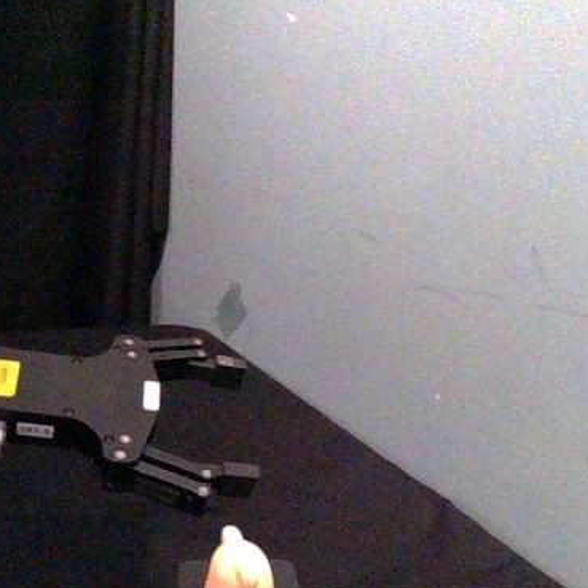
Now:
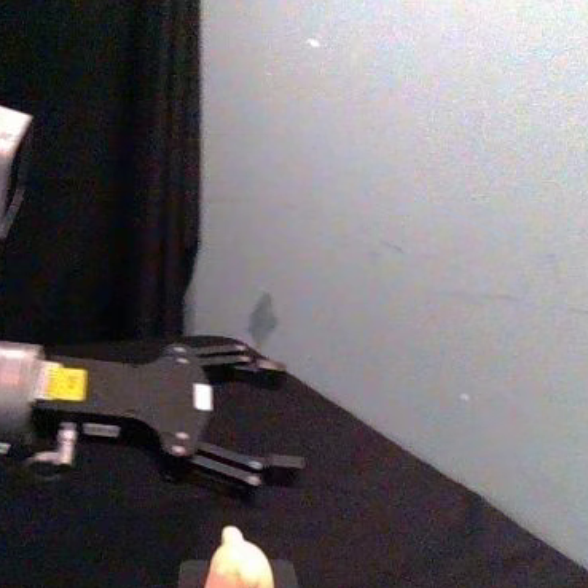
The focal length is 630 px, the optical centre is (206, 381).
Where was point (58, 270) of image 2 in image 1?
[17, 251]
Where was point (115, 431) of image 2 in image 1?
[50, 431]
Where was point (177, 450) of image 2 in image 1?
[119, 455]
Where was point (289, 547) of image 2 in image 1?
hidden
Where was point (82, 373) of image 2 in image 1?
[14, 366]
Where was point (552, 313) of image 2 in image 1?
[531, 310]
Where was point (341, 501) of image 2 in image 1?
[305, 504]
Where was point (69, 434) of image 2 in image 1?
out of view
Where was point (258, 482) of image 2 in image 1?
[208, 492]
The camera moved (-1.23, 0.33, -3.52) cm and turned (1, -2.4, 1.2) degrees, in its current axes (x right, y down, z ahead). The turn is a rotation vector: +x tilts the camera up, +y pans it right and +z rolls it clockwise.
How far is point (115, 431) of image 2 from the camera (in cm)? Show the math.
Same point in image 1: (50, 431)
Lens distortion: small
Corrected for the turn = (50, 431) rotated by (-1, 2.4, -1.2) degrees = (79, 445)
Disparity in x = 79 - 115 = -36 px
Pixels from centre = 79 - 206 = -127 px
Depth = (focal length * move right - pixels from centre * move ahead) / disparity = (630 * (-1.23) - (-127) * (-3.52)) / (-36) = (-774.9 - 447.04) / (-36) = -1221.94 / (-36) = 33.9 cm
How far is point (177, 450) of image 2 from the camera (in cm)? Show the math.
Same point in image 1: (119, 455)
Lens distortion: small
Corrected for the turn = (119, 455) rotated by (-1, 2.4, -1.2) degrees = (147, 467)
Disparity in x = 147 - 177 = -30 px
Pixels from centre = 147 - 206 = -59 px
Depth = (focal length * move right - pixels from centre * move ahead) / disparity = (630 * (-1.23) - (-59) * (-3.52)) / (-30) = (-774.9 - 207.68) / (-30) = -982.58 / (-30) = 32.8 cm
